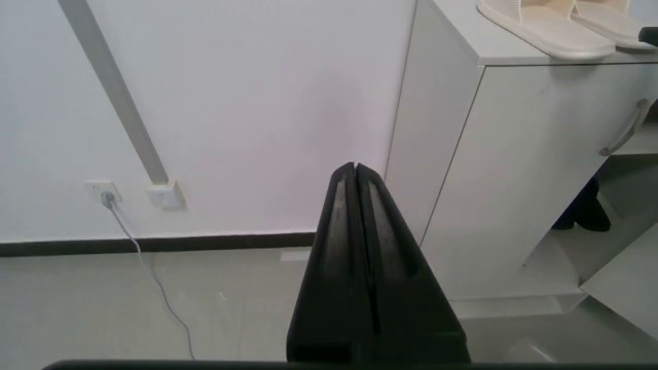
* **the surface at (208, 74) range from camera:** 56.4 centimetres
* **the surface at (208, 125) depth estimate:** 63.0 centimetres
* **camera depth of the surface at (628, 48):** 34.5 centimetres
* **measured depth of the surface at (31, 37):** 50.0 centimetres
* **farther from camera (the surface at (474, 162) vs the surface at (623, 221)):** The surface at (623, 221)
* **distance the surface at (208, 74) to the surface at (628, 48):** 56.2 centimetres
